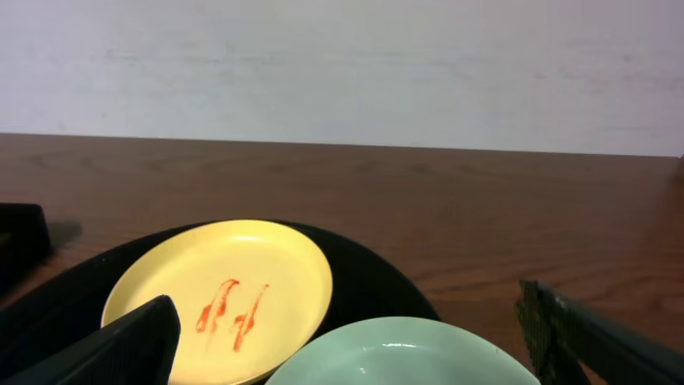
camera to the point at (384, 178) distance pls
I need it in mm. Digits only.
520

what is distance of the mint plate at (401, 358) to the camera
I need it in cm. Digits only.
24.9

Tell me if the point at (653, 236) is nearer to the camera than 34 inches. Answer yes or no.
yes

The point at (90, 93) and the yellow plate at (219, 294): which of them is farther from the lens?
point at (90, 93)

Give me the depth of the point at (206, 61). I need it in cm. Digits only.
55.1

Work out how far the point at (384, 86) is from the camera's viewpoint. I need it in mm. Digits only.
563

